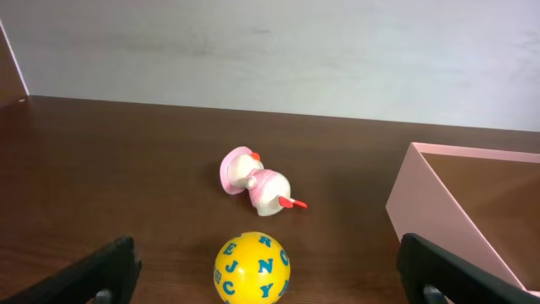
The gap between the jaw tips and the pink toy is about 0.26 meters.
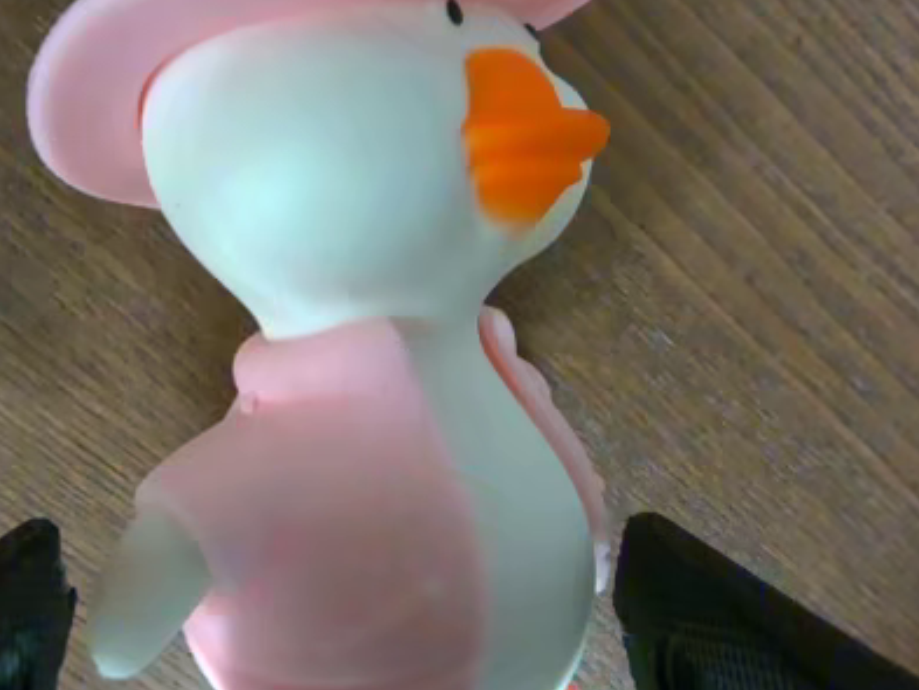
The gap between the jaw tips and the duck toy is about 0.06 meters.
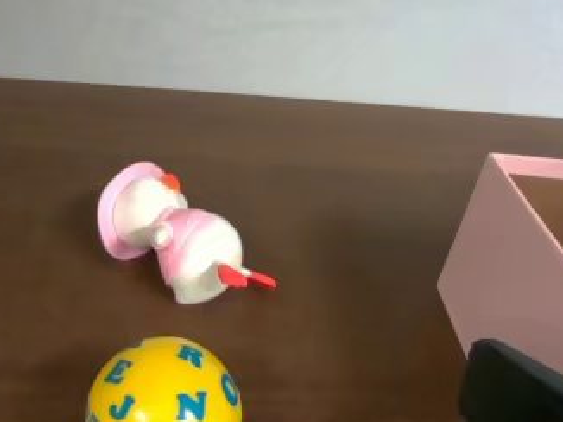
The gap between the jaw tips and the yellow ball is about 0.14 meters.
